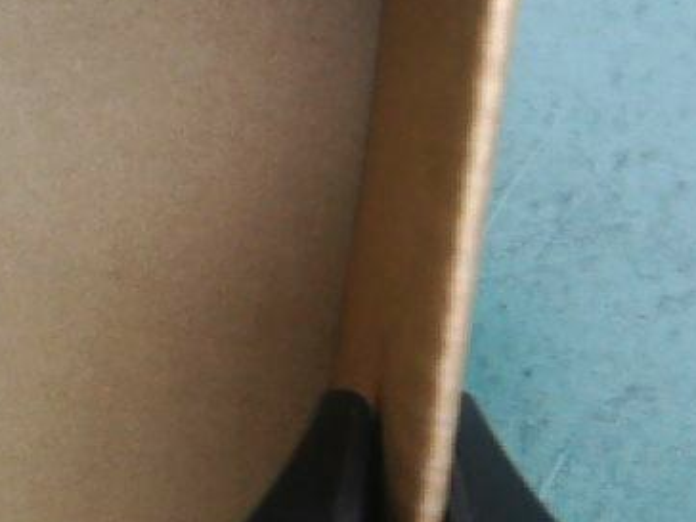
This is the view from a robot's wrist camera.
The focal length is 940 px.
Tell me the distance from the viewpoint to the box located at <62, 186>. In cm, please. Roughly 16.3 cm
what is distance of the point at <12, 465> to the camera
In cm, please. Roughly 17.2 cm
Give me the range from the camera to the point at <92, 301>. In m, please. Roughly 0.167 m
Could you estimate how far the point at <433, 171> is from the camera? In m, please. Roughly 0.102 m
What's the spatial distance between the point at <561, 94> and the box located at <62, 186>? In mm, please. Roughly 91 mm
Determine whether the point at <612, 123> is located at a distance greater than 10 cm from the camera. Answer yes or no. Yes
